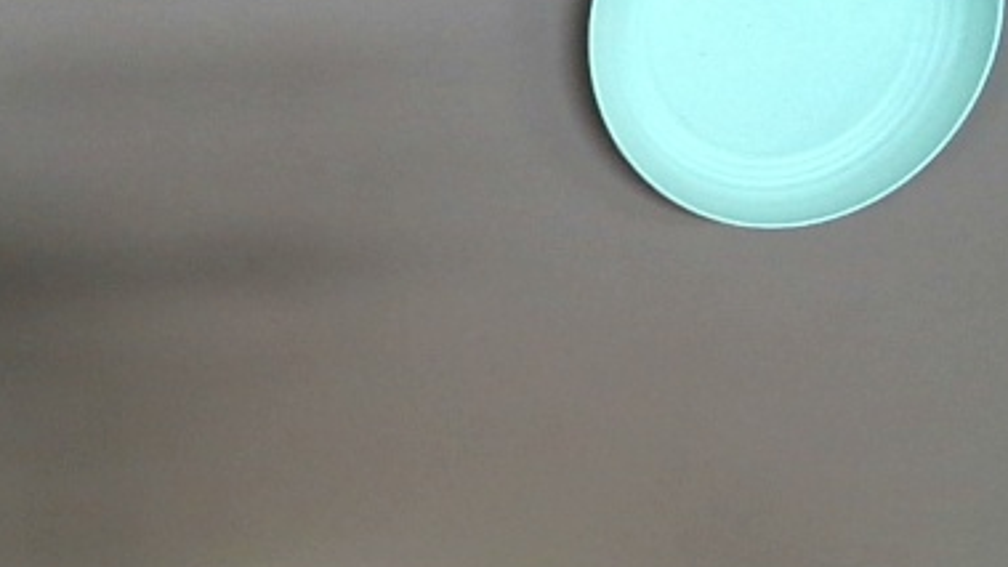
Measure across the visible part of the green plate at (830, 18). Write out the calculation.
True size ≈ 22.3 cm
Opposite edges: (591, 18), (1001, 18)
Apparent size = 1001 − 591 = 410 px
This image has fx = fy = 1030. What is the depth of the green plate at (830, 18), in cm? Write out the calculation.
Distance = focal length × true size / apparent size = 1030 × 22.3 / 410 = 56.0 cm
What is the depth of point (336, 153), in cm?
60.6
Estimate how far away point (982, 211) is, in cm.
61.2
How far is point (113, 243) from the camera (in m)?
0.627
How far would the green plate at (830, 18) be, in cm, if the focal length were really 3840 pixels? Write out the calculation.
Distance = focal length × true size / apparent size = 3840 × 22.3 / 410 = 208.9 cm
